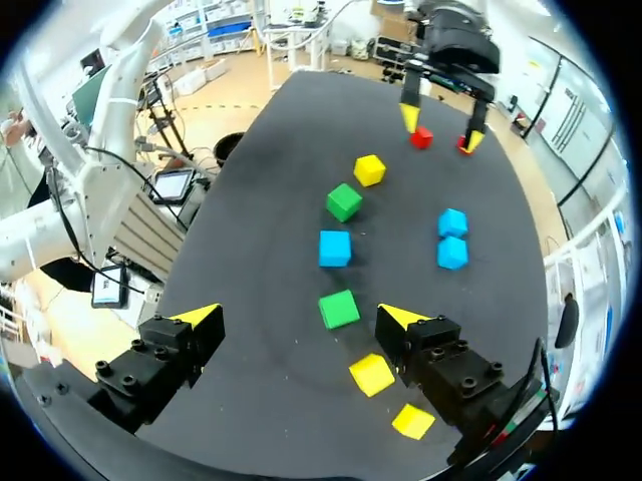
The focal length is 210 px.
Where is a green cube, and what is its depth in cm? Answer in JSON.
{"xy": [339, 311], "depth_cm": 18.5}
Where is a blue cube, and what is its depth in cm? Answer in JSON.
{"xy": [335, 253], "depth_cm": 21.2}
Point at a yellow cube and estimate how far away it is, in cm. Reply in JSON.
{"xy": [368, 167], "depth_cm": 27.0}
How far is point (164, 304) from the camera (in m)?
0.208
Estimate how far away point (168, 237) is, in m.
0.541
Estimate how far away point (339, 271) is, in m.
0.235
